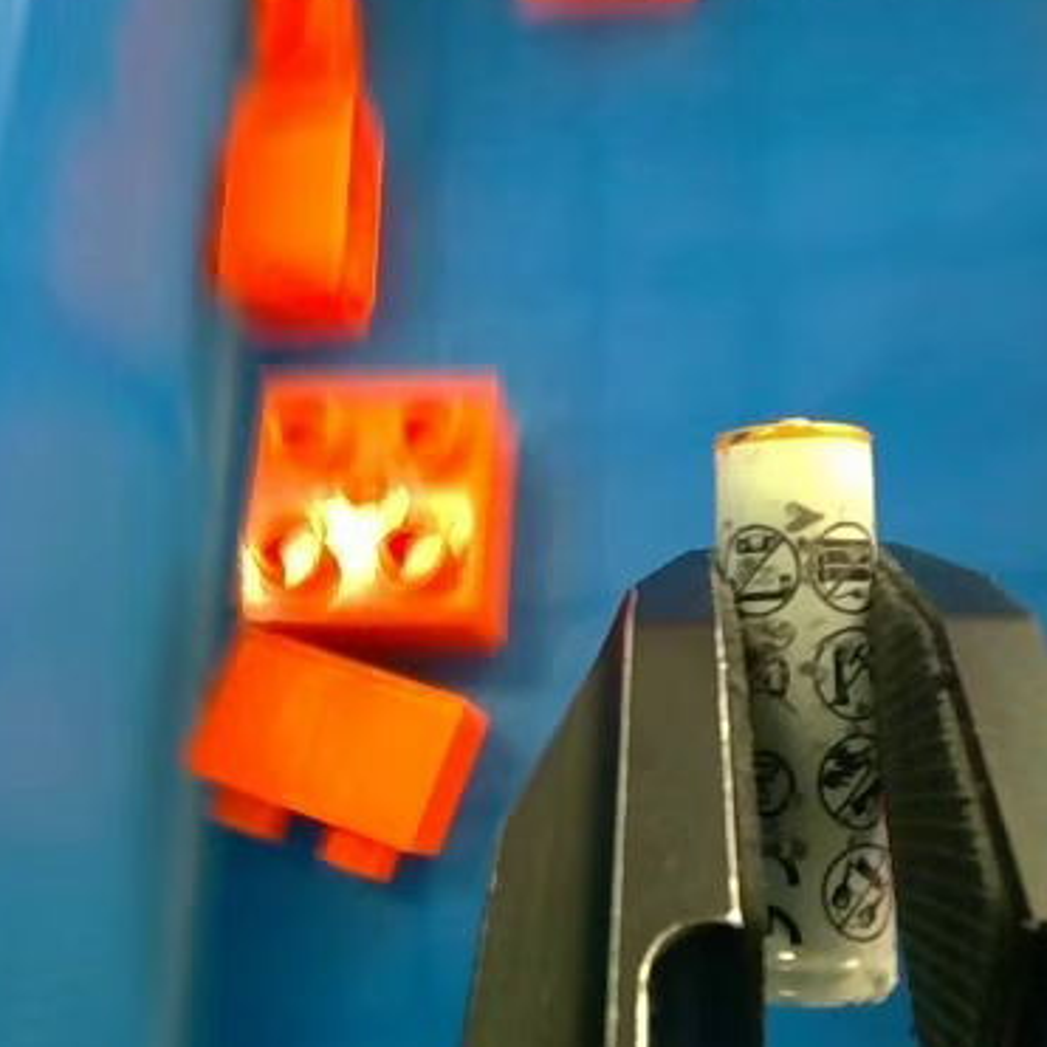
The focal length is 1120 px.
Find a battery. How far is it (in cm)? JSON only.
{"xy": [800, 712], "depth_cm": 9.3}
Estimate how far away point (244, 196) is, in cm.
16.6
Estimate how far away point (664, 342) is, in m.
0.169
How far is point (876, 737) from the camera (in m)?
0.092
